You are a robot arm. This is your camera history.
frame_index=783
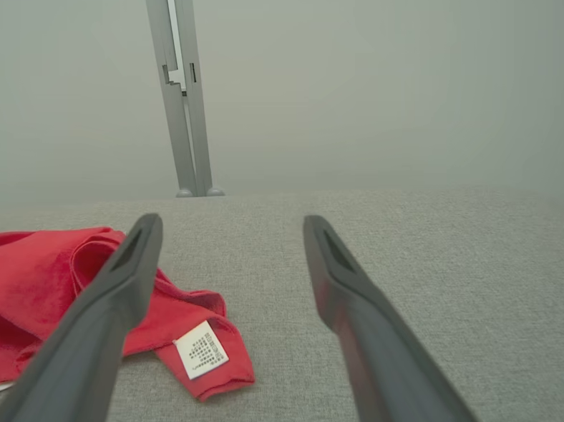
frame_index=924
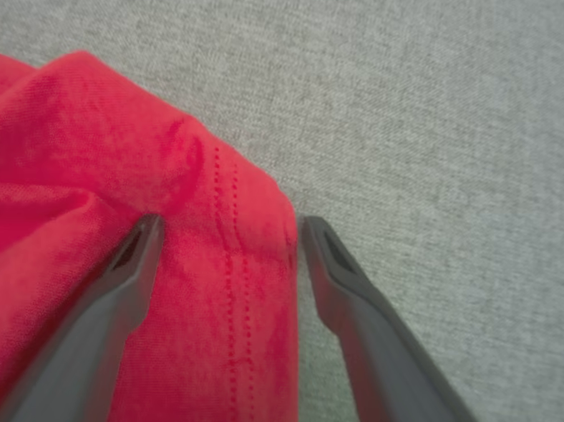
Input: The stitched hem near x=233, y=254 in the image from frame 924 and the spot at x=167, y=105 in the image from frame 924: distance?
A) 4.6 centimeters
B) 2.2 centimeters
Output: A
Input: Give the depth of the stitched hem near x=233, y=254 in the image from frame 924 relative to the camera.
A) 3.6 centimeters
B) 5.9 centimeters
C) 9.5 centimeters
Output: C
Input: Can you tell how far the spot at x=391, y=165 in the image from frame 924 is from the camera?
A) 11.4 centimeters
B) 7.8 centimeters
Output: A
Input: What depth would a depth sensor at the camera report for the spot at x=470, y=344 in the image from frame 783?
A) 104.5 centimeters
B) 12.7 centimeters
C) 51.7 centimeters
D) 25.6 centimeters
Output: D
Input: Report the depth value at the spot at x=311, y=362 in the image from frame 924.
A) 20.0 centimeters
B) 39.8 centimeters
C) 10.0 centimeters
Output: C
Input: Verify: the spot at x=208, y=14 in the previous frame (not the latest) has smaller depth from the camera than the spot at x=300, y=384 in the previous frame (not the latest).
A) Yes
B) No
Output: B
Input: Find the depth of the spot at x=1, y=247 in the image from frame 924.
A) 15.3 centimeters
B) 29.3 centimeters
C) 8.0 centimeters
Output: C
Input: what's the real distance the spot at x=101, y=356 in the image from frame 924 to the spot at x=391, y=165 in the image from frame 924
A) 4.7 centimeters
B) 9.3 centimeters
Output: B
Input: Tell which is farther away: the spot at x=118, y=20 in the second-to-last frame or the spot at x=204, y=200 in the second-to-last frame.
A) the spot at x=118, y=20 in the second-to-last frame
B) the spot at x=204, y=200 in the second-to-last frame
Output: A
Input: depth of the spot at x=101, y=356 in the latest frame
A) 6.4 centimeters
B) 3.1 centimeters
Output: A
